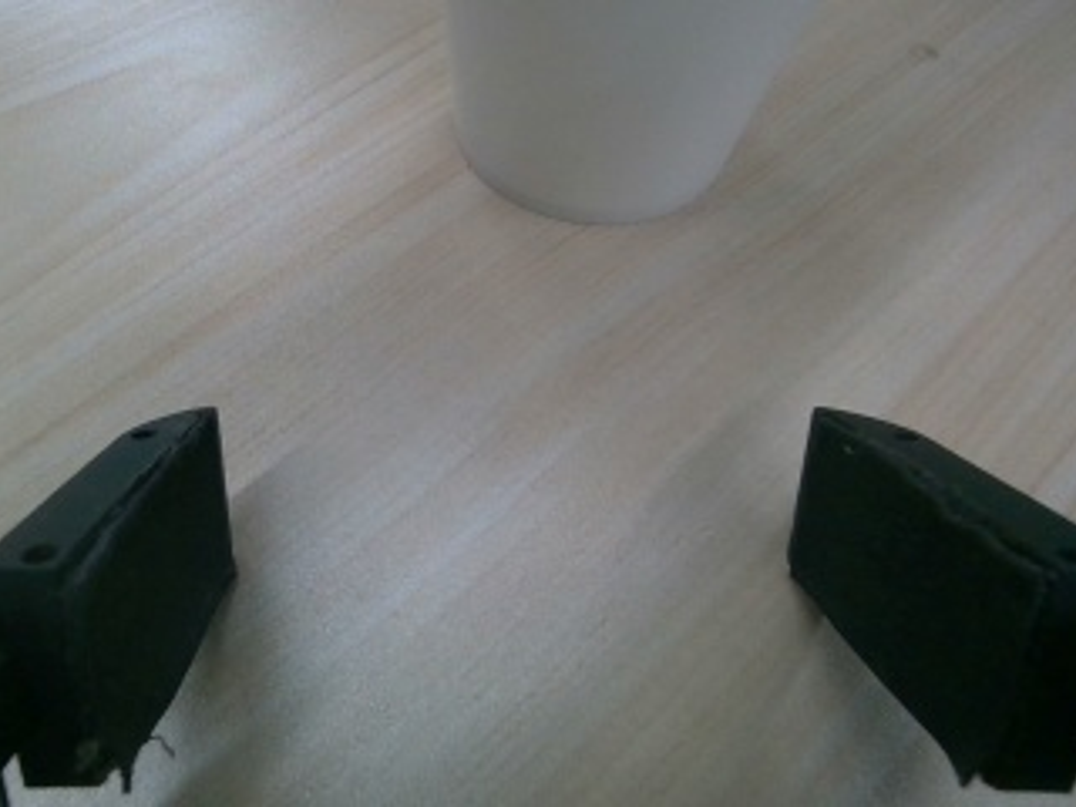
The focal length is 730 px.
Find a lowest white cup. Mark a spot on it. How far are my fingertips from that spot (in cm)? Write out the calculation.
Where the fingertips would meet: pixel (499, 452), depth ≈ 11.4 cm
Lowest white cup: pixel (606, 89), depth ≈ 11.1 cm
Forward = object depth − fingertip depth = 11.1 − 11.4 = -0.3 cm
Right of the fingertips ≈ 1.6 cm
Down from the fingertips ≈ -5.6 cm
Distance = √(forward² + right² + down²) = √((-0.3)² + 1.6² + (-5.6)²) = 5.8 cm
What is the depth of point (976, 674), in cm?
6.5
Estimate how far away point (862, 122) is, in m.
0.149
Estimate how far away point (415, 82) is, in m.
0.155
